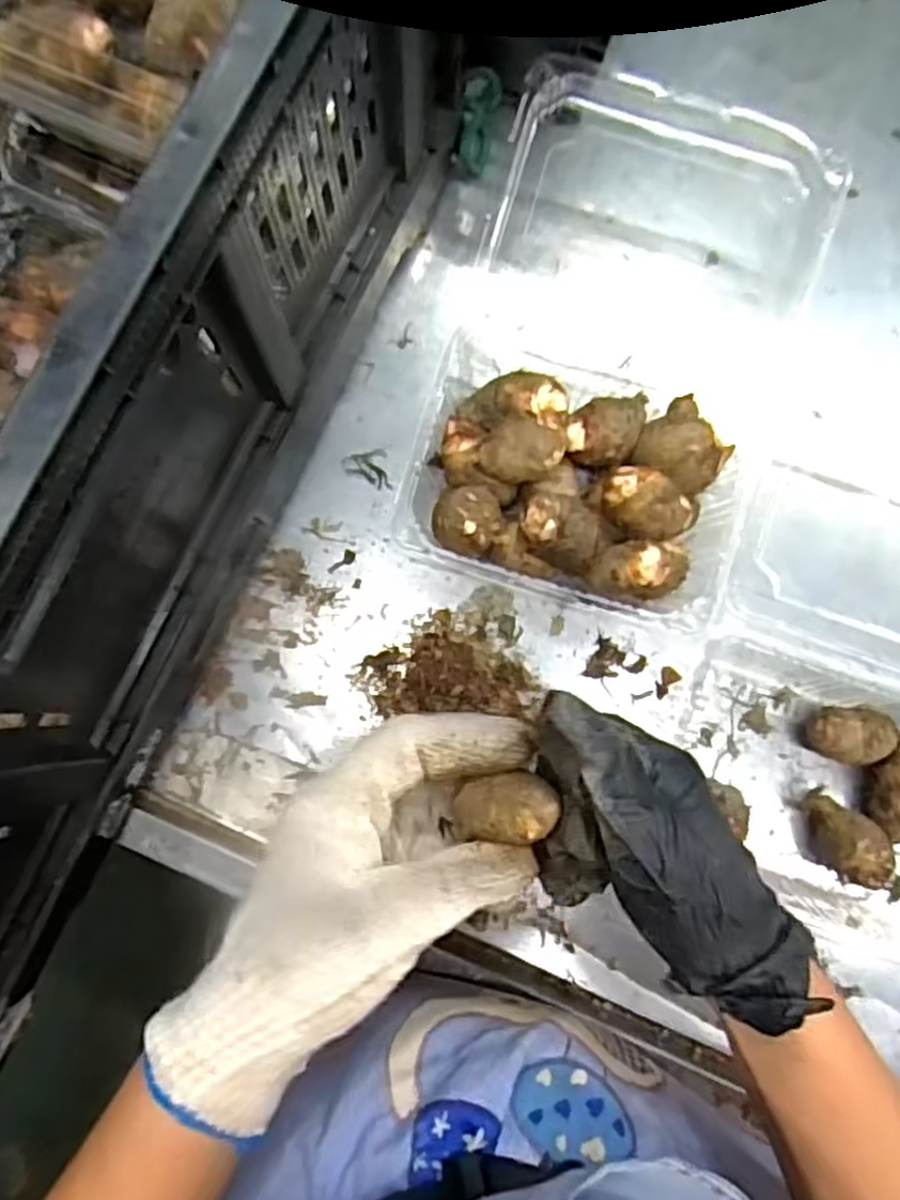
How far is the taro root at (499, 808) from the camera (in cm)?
28.2
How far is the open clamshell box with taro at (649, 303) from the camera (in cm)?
43.2
